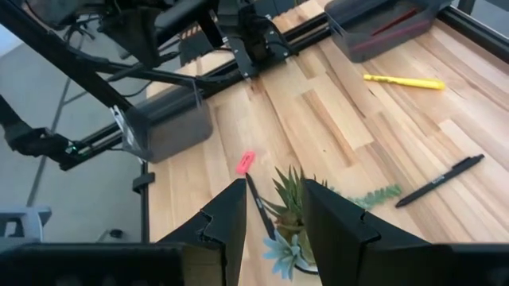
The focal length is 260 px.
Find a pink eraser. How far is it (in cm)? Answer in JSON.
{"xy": [248, 157], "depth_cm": 52.8}
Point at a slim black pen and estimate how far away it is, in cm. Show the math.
Location: (467, 163)
Endpoints: (395, 206), (482, 154)
Apparent size = √((482 - 395)² + (206 - 154)²) = 101 px
Physical size ≈ 14.9 cm
Depth = focal length · physical size / apparent size = 260 · 14.9 / 101 = 38.4 cm
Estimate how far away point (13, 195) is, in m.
2.238
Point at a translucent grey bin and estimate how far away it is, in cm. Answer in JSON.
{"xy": [167, 123], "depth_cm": 66.7}
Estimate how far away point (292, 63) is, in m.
0.631
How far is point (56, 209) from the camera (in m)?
1.932
